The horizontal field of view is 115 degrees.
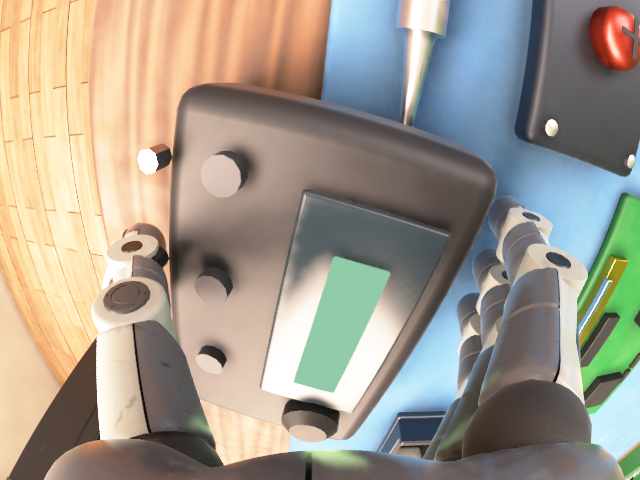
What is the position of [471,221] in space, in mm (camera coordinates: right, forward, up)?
(56, 108, 7)

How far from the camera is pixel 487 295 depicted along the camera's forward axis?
12.6 cm

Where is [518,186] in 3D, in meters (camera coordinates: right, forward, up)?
(0.113, 0.156, 0.031)

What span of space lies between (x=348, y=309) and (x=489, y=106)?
123 millimetres

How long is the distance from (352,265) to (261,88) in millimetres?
84

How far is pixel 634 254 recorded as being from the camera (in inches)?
6.30

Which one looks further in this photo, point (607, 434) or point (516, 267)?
point (607, 434)

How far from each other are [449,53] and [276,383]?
0.626 feet

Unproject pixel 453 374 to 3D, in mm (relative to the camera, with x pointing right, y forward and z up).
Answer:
(109, 229, -110)

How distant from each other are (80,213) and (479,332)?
4.456ft

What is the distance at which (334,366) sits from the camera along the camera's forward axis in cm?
14.1

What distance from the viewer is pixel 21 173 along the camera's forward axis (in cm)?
93.3

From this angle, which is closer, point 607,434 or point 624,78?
point 624,78

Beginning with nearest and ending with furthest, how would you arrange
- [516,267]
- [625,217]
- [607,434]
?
[516,267]
[625,217]
[607,434]

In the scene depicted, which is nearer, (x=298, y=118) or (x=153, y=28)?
(x=298, y=118)

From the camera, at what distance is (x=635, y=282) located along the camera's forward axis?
6.76 inches

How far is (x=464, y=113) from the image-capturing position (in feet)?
0.46

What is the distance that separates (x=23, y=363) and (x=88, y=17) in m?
2.07

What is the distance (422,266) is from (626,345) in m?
0.31

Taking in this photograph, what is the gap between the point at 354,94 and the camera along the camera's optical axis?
140 mm

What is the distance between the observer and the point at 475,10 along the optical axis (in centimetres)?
11.5

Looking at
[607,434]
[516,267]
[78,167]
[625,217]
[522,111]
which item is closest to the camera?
[516,267]

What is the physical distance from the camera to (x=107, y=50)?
13.4 centimetres
